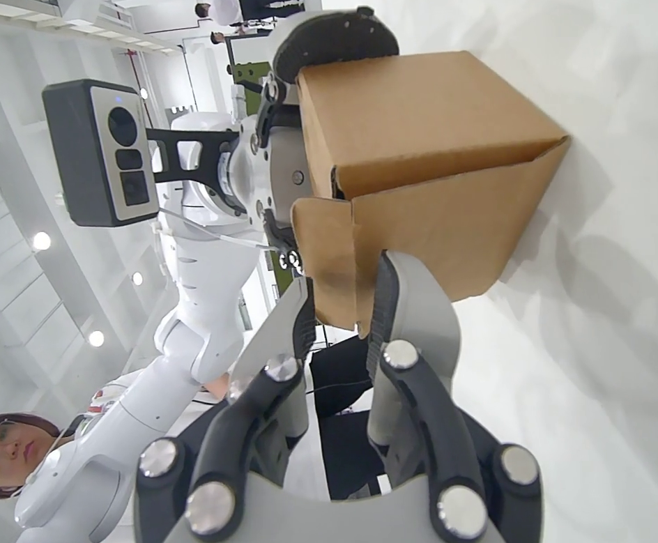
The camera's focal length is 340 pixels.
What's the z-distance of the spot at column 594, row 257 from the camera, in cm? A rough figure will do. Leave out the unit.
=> 10
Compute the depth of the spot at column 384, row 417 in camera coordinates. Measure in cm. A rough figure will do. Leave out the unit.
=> 8
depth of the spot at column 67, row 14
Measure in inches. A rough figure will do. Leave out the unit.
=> 153
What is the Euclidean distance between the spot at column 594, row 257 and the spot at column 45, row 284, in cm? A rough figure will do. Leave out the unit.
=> 574
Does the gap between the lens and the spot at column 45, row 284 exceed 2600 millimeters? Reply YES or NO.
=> YES.
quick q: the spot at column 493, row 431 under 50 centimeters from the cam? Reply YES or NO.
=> YES.
